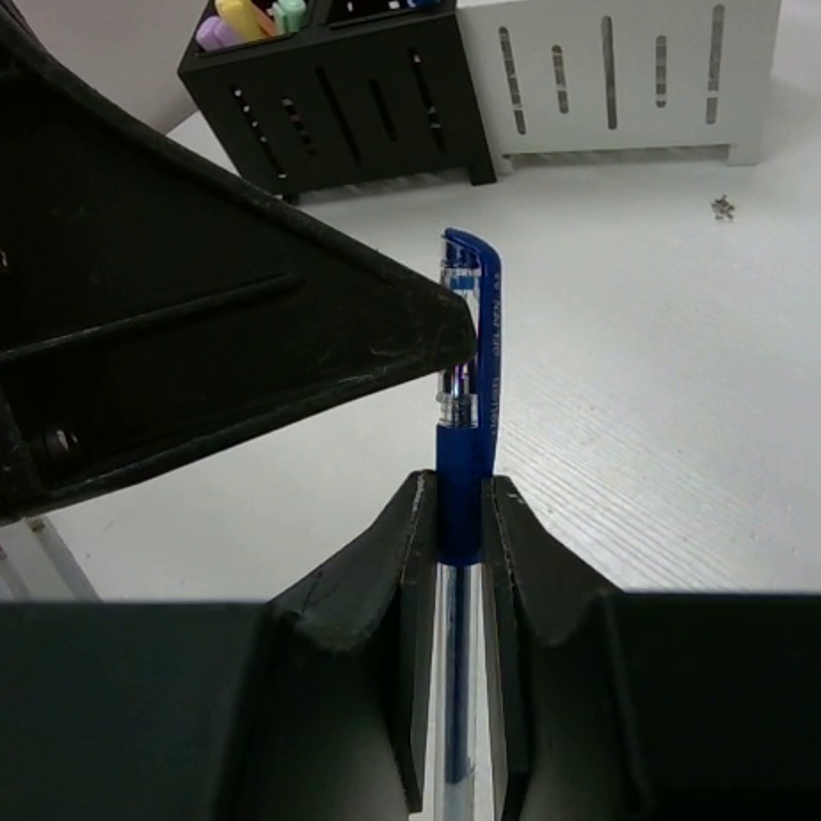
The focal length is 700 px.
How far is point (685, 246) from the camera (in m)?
0.444
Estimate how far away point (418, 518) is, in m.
0.116
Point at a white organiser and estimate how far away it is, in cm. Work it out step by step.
Location: (599, 57)
Edges: (471, 68), (770, 68)
Apparent size = 770 - 471 = 299 px
Physical size: about 17.9 cm
Distance = focal length * physical size / apparent size = 700 * 17.9 / 299 = 41.9 cm
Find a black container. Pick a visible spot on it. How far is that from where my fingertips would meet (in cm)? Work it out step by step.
Where the fingertips would meet: at (457, 490), depth: about 14.9 cm
Black container: at (363, 96), depth: about 45.7 cm
Forward = object depth - fingertip depth = 45.7 - 14.9 = 30.8 cm
Right of the fingertips: about -6.2 cm
Down from the fingertips: about -21.4 cm
Straight-line distance = sqrt(forward^2 + right^2 + down^2) = sqrt(30.8^2 + (-6.2)^2 + (-21.4)^2) = 38.0 cm
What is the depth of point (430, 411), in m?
0.421
